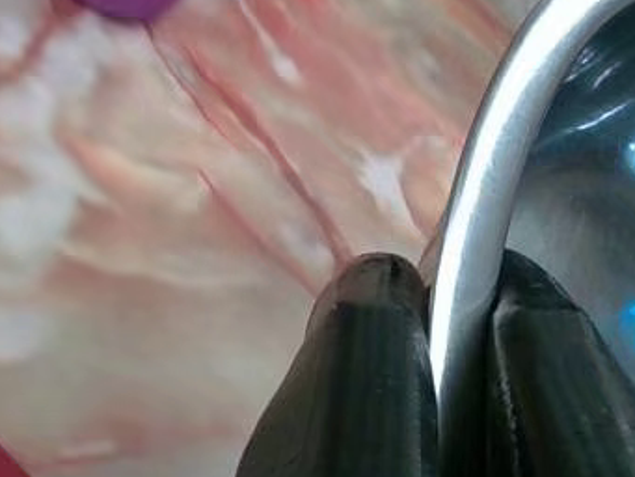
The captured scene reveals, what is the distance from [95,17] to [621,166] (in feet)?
0.652

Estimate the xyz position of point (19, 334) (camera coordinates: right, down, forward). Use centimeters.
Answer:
(-7.2, 2.3, 19.1)

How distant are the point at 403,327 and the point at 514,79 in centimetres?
3.7

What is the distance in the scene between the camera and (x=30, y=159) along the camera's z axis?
0.735ft

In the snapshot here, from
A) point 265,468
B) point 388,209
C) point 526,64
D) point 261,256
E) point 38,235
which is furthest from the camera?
point 388,209

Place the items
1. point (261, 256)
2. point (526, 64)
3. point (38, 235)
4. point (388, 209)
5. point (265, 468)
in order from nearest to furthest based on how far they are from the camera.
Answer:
point (265, 468)
point (526, 64)
point (38, 235)
point (261, 256)
point (388, 209)

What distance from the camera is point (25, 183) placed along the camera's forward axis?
218mm

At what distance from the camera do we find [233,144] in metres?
0.287

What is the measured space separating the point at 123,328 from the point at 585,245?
124 mm

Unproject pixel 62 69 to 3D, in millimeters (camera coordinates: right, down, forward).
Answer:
(-82, -55, 253)

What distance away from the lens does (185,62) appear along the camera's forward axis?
0.296 metres

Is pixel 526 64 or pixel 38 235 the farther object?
pixel 38 235

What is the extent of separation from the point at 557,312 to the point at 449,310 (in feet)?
0.036

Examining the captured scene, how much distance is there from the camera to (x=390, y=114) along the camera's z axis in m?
0.383

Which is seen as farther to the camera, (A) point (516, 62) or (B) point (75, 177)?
(B) point (75, 177)

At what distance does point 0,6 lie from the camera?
0.825ft

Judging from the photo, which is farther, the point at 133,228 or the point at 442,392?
the point at 133,228

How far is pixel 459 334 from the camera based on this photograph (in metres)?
0.076

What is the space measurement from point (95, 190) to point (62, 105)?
0.108ft

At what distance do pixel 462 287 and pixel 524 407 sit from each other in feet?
0.055

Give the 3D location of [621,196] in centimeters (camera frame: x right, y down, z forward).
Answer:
(6.6, -0.9, 15.9)

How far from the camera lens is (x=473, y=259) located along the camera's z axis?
79mm

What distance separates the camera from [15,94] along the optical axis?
23.5cm
